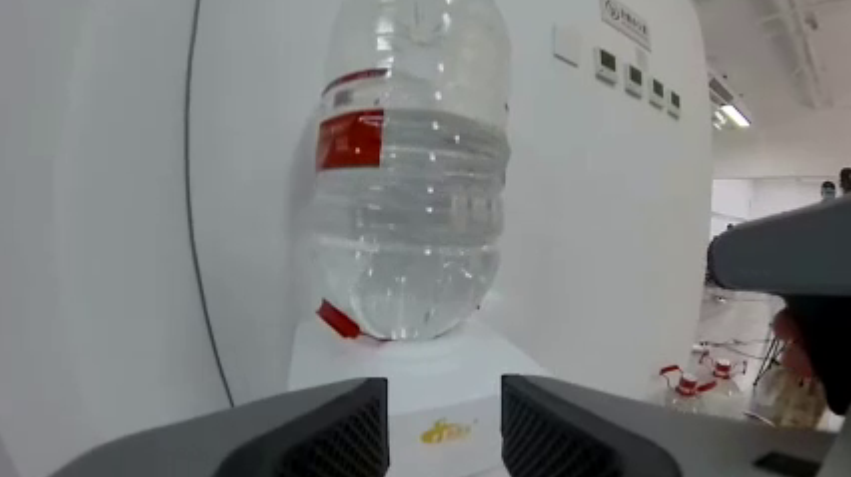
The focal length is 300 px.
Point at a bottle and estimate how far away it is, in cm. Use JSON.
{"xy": [410, 150], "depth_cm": 29.2}
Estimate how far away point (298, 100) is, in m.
0.449
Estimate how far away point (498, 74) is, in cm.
34.8
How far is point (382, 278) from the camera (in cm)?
30.6
